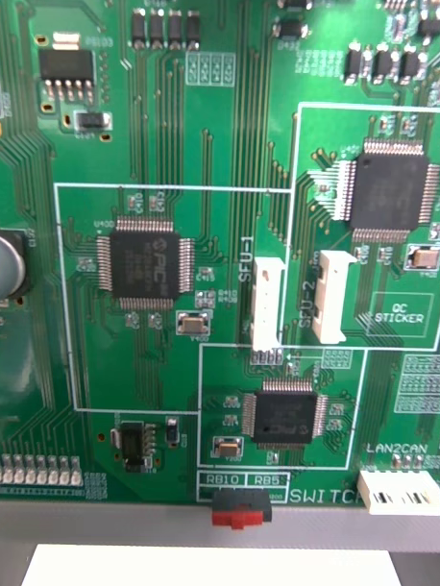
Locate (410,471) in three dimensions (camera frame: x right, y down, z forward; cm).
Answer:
(3.4, 3.2, 6.8)

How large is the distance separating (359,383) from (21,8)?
72 mm

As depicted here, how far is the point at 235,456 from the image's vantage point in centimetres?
6.6

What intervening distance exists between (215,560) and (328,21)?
0.877 ft

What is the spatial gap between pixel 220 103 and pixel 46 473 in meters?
0.07

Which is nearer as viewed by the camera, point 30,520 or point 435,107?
point 435,107

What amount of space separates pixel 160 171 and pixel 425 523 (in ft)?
0.26

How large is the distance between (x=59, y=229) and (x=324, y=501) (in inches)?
2.59

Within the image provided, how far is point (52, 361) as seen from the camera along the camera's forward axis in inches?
2.38

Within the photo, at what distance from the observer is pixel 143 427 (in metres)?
0.06

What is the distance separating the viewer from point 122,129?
5.0 cm

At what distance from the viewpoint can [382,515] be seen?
0.232 ft

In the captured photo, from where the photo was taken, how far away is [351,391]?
2.47 inches

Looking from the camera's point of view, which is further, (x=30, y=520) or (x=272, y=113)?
(x=30, y=520)

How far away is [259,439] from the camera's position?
65mm

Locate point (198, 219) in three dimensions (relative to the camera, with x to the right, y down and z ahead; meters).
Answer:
(-0.003, -0.011, 0.054)

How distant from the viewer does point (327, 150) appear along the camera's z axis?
0.05 metres

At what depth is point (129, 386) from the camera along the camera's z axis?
2.44 inches

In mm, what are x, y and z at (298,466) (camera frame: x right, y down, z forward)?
(14, 31, 67)

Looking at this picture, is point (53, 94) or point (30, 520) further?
point (30, 520)

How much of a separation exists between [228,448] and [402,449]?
0.100 feet
